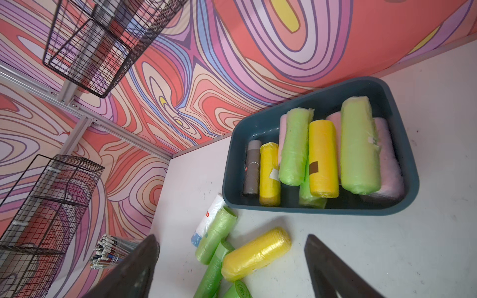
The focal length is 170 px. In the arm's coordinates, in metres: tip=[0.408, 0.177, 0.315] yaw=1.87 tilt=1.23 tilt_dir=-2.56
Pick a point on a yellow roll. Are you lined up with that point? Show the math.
Yellow roll: at (322, 138)
Going straight down, the gripper lands at: (340, 275)
Error right in the picture ~ 0.055 m (measured in the arm's xy plane; from this camera angle, the point appears left of the landing spot)
Error up in the picture ~ 0.190 m
Picture right, in the arm's axes = (cos(yaw), sin(yaw)) = (cos(1.87), sin(1.87)) = (-0.295, 0.956)
Picture up, in the arm's axes = (-sin(yaw), cos(yaw)) = (-0.956, -0.295)
Move = error right * picture right + error up * picture up = 0.055 * (-0.295, 0.956) + 0.190 * (-0.956, -0.295) = (-0.198, -0.003) m
Goal = tip + move = (0.408, 0.177) + (-0.198, -0.003) = (0.210, 0.174) m
Distance to move = sqrt((-0.198)**2 + (-0.003)**2) = 0.198 m
Lined up (within 0.02 m)? 0.198 >= 0.02, so no
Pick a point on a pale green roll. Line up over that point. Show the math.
Pale green roll: at (360, 148)
Going straight down, the gripper lands at: (340, 275)
Error right in the picture ~ 0.099 m
Error up in the picture ~ 0.147 m
Picture right, in the arm's axes = (cos(yaw), sin(yaw)) = (cos(1.87), sin(1.87)) = (-0.295, 0.956)
Picture up, in the arm's axes = (-sin(yaw), cos(yaw)) = (-0.956, -0.295)
Move = error right * picture right + error up * picture up = 0.099 * (-0.295, 0.956) + 0.147 * (-0.956, -0.295) = (-0.170, 0.051) m
Goal = tip + move = (0.408, 0.177) + (-0.170, 0.051) = (0.238, 0.228) m
Distance to move = sqrt((-0.170)**2 + 0.051**2) = 0.177 m
Lined up before the move (within 0.02 m)? 0.177 >= 0.02, so no
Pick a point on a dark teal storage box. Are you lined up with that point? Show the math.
Dark teal storage box: at (259, 126)
Going straight down, the gripper lands at: (340, 275)
Error right in the picture ~ -0.092 m
Error up in the picture ~ 0.347 m
Picture right, in the arm's axes = (cos(yaw), sin(yaw)) = (cos(1.87), sin(1.87)) = (-0.295, 0.956)
Picture up, in the arm's axes = (-sin(yaw), cos(yaw)) = (-0.956, -0.295)
Move = error right * picture right + error up * picture up = -0.092 * (-0.295, 0.956) + 0.347 * (-0.956, -0.295) = (-0.305, -0.190) m
Goal = tip + move = (0.408, 0.177) + (-0.305, -0.190) = (0.103, -0.013) m
Distance to move = sqrt((-0.305)**2 + (-0.190)**2) = 0.359 m
Lined up (within 0.02 m)? 0.359 >= 0.02, so no
